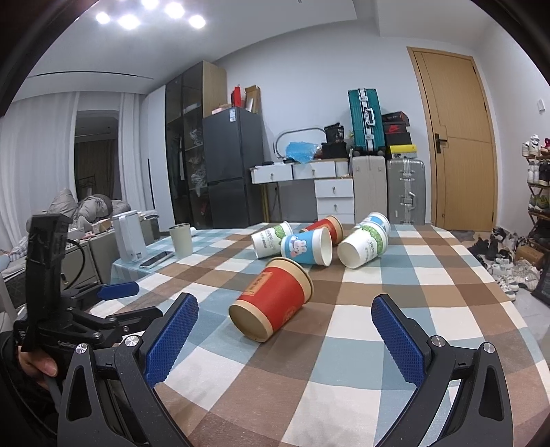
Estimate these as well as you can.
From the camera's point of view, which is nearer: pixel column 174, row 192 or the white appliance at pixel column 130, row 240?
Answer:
Pretty sure it's the white appliance at pixel column 130, row 240.
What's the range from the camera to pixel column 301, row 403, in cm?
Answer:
I'd estimate 13 cm.
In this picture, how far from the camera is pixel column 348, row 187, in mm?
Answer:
Somewhere near 1780 mm.
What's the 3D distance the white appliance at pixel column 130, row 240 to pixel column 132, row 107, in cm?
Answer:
Just about 332 cm.
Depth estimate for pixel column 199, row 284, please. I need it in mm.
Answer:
356 mm or so.
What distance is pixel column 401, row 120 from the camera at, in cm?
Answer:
Its depth is about 154 cm.
